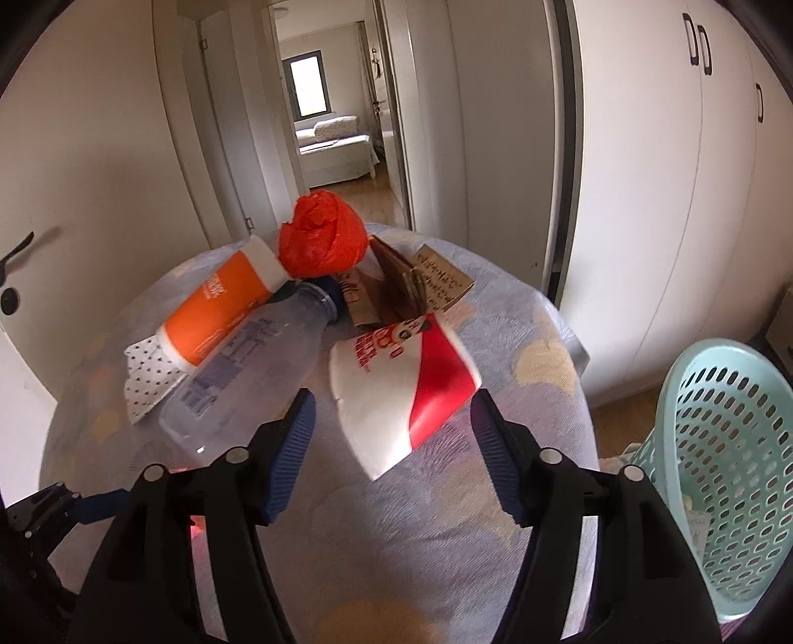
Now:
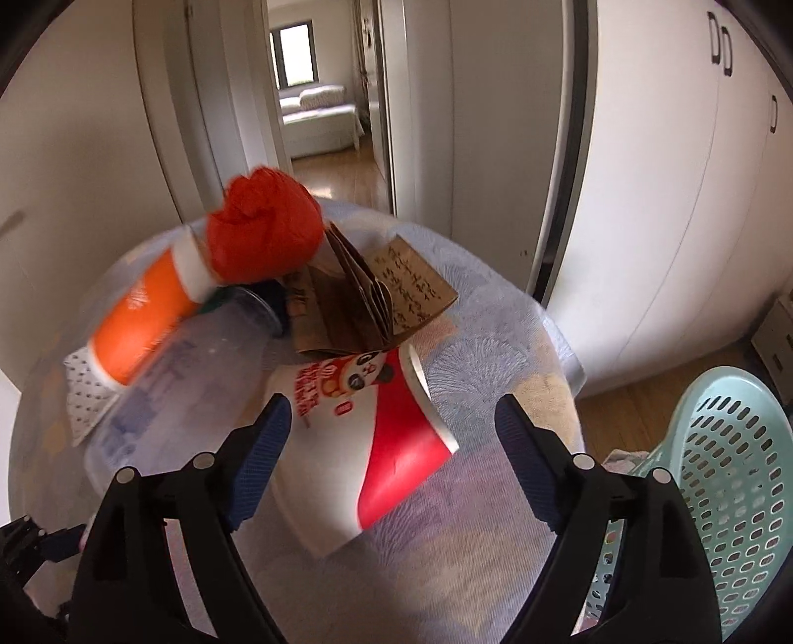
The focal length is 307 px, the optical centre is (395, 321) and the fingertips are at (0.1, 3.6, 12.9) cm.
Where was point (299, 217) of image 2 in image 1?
[353, 227]
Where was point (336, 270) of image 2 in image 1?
[376, 272]
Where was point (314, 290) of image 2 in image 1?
[363, 284]
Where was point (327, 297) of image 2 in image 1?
[373, 290]
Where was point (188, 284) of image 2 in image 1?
[263, 276]
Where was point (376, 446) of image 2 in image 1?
[421, 381]
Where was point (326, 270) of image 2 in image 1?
[368, 273]
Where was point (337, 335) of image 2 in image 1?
[384, 314]
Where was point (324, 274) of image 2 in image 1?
[367, 275]
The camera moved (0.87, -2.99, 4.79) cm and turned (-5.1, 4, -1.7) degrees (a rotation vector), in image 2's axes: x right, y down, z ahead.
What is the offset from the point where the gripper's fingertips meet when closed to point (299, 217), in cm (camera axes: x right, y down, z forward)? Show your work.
Match in image 1: (353, 227)
Lens distortion: too large to triangulate
Depth by eye: about 14.4 cm
Right of the camera: about -4.9 cm
Down from the camera: about -5.3 cm
From the fingertips = (right, down, depth) - fingertips = (-4.9, -5.3, 14.4) - (0.1, 3.6, 12.9) = (-5.0, -8.9, 1.5) cm
Would closing now pinch that exact spot? no
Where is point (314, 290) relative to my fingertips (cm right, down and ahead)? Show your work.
Match in image 1: (363, 284)
Lens distortion: small
With the camera's turn undone = (363, 284) rotated by (5.1, -4, 1.7) degrees = (342, 254)
Parallax in y = 254 - 290 = -36 px
Pixels from centre = 254 - 321 = -67 px
Depth = (focal length * move down - pixels from centre * move ahead) / parallax = (307 * (-2.99) - (-67) * 4.79) / (-36) = (-917.93 - (-320.93)) / (-36) = -597 / (-36) = 16.6 cm
Right of the camera = (x - centre x) * depth / focal length = (314 - 395) * 16.6 / 307 = -4.4 cm
Down from the camera = (y - centre y) * depth / focal length = (290 - 321) * 16.6 / 307 = -1.7 cm
From the fingertips = (right, down, depth) - fingertips = (-4.4, -1.7, 16.6) - (0.1, 3.6, 12.9) = (-4.5, -5.3, 3.7) cm
Would closing now pinch that exact spot? no
